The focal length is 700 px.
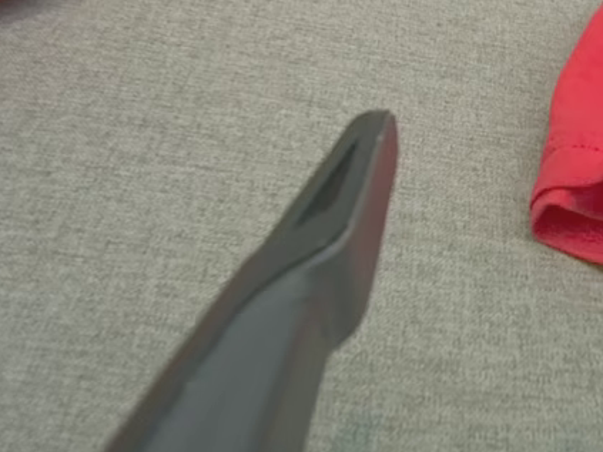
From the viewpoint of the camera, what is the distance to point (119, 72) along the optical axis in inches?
8.34

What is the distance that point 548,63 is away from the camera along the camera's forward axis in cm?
22.3

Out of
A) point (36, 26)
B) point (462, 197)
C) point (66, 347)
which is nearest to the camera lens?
point (66, 347)

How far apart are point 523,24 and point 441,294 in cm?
11.5

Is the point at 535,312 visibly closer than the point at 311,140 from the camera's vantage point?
Yes

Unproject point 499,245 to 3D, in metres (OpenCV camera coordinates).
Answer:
(0.051, 0.006, 0.182)

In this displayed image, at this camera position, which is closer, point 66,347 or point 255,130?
point 66,347

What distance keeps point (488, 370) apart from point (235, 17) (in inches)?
5.28

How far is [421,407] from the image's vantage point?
6.37 inches

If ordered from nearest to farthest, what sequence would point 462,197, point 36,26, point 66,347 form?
1. point 66,347
2. point 462,197
3. point 36,26

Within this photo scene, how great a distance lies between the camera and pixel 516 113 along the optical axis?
0.685ft

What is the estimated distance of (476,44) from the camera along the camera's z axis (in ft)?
0.743

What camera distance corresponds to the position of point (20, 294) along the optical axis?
0.577ft

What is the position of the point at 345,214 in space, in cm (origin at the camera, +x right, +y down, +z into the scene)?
(0.5, -0.1, 8.7)

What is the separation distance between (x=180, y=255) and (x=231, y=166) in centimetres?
2.8

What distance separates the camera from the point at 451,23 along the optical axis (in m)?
0.232

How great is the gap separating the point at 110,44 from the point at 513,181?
0.123m

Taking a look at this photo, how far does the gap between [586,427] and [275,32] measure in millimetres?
147

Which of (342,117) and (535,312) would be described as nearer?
(535,312)

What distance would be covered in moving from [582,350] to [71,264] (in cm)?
12.0

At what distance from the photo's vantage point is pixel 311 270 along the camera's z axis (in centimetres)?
8.2

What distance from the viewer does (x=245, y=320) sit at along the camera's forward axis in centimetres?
7.8

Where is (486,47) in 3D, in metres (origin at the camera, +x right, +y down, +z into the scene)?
(0.060, -0.059, 0.226)
